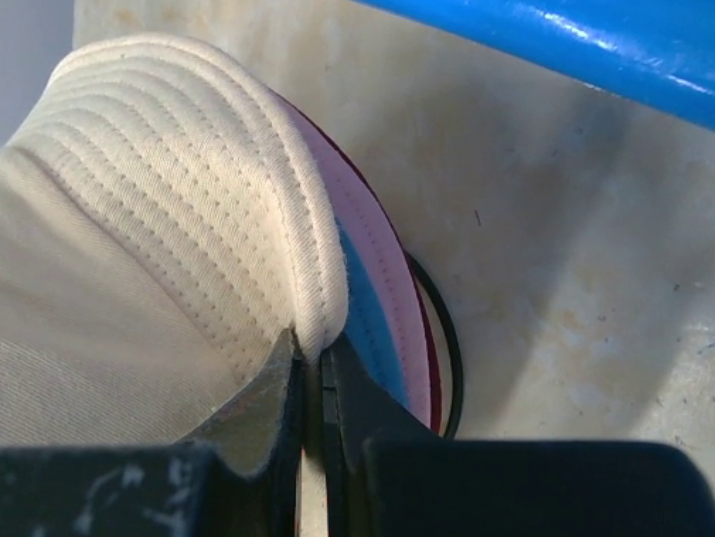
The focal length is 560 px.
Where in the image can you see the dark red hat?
[432,373]

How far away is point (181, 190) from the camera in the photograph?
168 millimetres

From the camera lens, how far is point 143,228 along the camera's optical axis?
17.2 centimetres

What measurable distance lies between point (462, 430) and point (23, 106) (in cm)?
66.5

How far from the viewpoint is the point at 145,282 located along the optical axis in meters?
0.170

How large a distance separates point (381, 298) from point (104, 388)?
8.2 cm

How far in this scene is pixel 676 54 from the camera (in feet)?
0.246

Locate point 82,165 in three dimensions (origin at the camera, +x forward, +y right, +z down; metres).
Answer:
(0.179, -0.091, -0.034)

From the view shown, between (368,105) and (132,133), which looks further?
(368,105)

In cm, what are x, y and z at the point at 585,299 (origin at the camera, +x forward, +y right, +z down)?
(21.6, 8.7, 1.2)

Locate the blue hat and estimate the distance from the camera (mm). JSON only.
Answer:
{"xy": [367, 319], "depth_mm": 146}

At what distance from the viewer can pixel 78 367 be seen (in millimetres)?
153

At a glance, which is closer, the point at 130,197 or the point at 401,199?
the point at 130,197

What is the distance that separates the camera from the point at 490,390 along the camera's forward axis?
0.253 metres

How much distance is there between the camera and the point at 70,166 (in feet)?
0.590

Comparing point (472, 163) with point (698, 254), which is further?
point (472, 163)

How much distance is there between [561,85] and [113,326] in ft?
0.593

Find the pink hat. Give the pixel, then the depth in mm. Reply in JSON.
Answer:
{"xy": [398, 315], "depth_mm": 155}

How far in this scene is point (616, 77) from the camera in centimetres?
8.2

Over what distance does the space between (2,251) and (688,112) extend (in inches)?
7.10
